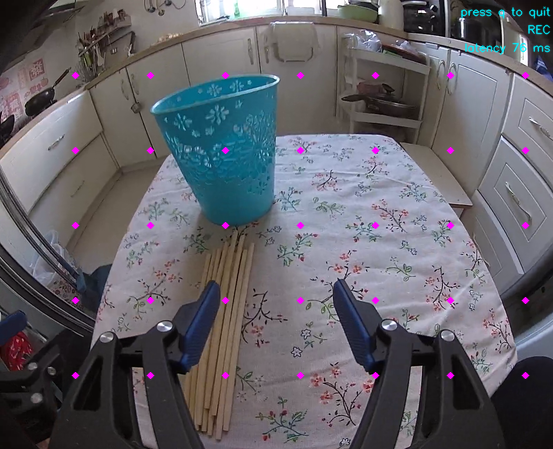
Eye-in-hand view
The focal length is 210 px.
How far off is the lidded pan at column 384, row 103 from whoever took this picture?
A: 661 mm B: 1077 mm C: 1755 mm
A
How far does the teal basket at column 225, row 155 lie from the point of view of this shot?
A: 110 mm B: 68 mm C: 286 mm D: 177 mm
D
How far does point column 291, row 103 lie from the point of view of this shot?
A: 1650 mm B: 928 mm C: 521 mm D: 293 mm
B
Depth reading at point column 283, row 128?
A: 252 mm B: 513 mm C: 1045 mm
C
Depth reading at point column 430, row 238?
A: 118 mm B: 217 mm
B
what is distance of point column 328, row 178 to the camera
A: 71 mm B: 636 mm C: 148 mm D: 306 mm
D
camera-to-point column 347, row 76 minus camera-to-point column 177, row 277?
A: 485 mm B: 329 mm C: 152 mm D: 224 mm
A
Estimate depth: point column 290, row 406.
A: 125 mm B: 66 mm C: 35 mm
A
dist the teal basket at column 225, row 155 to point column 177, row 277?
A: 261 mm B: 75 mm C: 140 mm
C
